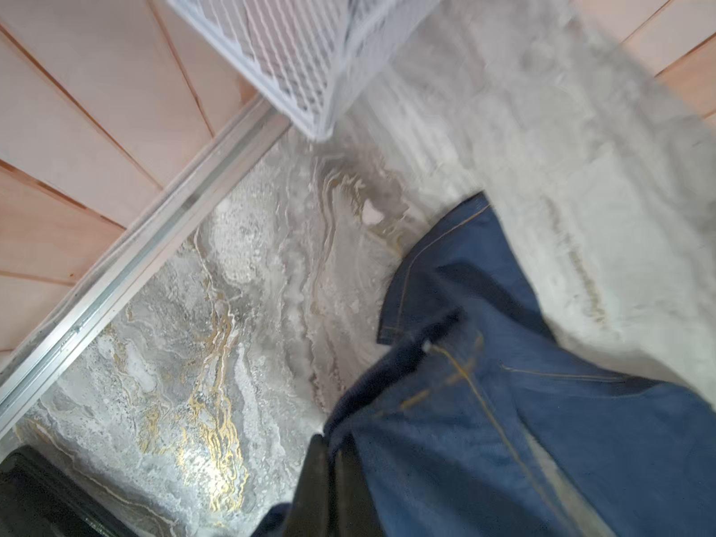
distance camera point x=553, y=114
Its depth is about 0.313 metres.
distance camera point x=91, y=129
Its depth is about 0.183 metres.
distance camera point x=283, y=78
Its depth is about 0.124 metres.
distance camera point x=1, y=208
Its depth is about 0.164 metres.
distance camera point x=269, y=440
Its depth is about 0.225 metres.
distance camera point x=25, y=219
Its depth is about 0.181 metres.
